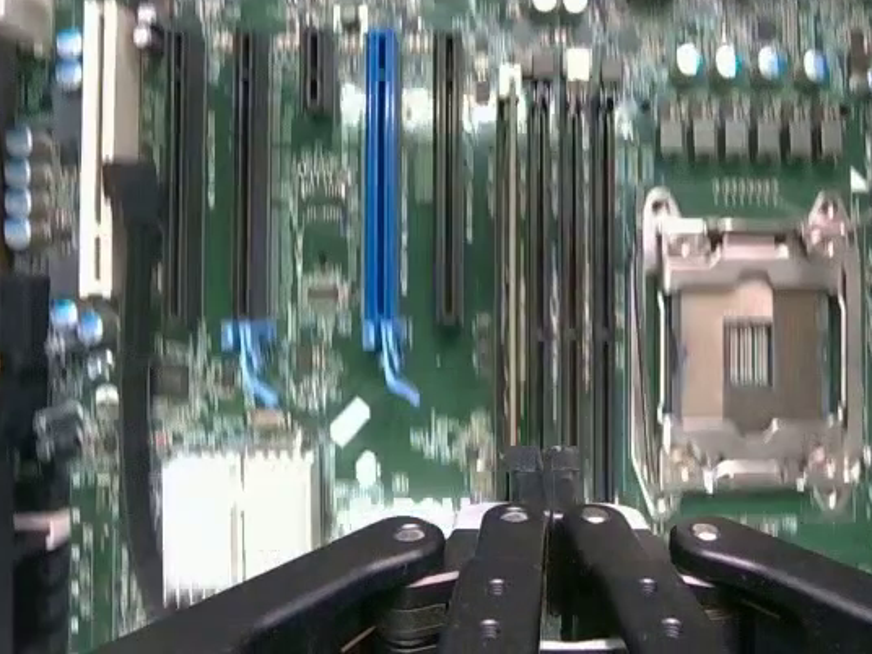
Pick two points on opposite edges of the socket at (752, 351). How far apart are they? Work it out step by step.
Physical size: about 8.6 cm
Edge pixels: (750, 220), (756, 491)
Apparent size = sqrt((756 - 750)^2 + (491 - 220)^2) = 271 px
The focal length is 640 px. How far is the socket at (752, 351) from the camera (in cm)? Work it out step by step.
Distance = focal length * physical size / apparent size = 640 * 8.6 / 271 = 20.3 cm
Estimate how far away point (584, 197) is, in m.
0.20
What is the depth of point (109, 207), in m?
0.18
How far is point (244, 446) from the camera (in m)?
0.20
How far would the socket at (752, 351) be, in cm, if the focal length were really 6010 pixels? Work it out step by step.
Distance = focal length * physical size / apparent size = 6010 * 8.6 / 271 = 190.7 cm
